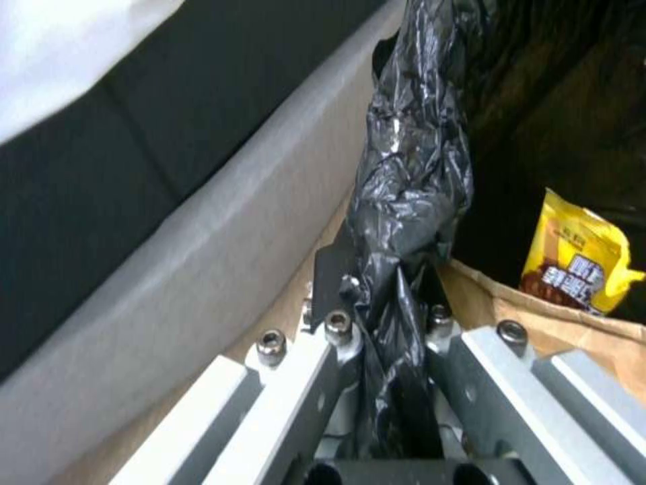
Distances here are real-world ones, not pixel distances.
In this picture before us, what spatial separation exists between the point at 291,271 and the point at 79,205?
10.56 inches

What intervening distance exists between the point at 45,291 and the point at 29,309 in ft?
0.054

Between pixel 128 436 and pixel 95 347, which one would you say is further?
pixel 128 436

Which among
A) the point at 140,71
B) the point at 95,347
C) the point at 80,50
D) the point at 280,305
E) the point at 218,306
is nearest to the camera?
the point at 80,50

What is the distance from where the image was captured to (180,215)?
34.2 centimetres

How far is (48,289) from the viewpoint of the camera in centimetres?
28.1

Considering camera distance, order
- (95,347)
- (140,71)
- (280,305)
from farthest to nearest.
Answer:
(280,305), (95,347), (140,71)

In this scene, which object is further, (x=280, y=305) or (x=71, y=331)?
(x=280, y=305)

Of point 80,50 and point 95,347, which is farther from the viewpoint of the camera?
point 95,347

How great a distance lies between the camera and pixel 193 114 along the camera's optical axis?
1.032ft

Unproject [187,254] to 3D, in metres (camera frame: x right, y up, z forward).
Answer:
(-0.139, -0.006, 0.335)

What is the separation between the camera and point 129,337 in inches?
13.31

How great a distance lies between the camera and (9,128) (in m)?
0.205

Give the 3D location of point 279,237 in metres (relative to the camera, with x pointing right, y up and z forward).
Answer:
(-0.056, 0.009, 0.428)

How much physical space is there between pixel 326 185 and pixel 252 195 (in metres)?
0.137

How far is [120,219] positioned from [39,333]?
0.104 metres

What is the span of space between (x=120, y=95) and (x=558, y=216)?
33.8 cm

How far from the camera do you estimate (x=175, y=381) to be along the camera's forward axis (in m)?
0.429

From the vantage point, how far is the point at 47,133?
235 millimetres

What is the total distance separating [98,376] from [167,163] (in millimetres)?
188

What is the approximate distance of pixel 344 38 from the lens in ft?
1.389

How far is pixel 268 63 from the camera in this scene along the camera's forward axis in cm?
35.5

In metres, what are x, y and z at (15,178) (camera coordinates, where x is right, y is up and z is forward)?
(-0.222, 0.038, 0.232)
